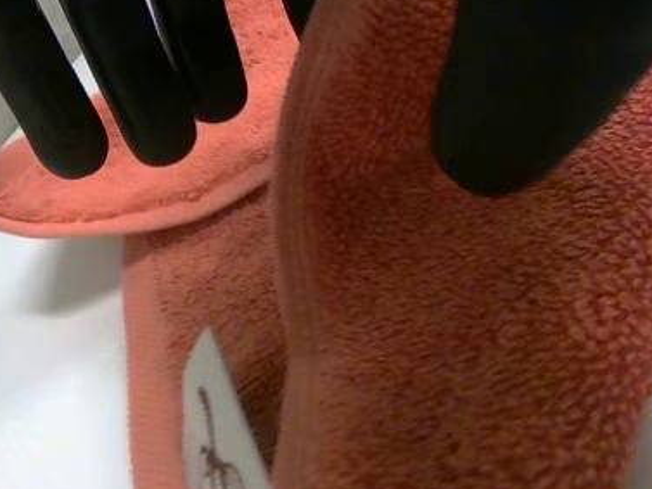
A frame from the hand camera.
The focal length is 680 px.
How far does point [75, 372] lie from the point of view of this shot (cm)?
21 centimetres from the camera.

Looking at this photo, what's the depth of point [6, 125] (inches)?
Roughly 21 inches from the viewpoint.

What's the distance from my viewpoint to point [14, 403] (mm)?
Point [14, 403] sits about 222 millimetres away.

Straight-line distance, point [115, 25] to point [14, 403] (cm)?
Roughly 15 centimetres in a straight line.

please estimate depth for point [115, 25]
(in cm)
It's roughly 12 centimetres from the lens.

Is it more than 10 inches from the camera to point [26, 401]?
Nope.

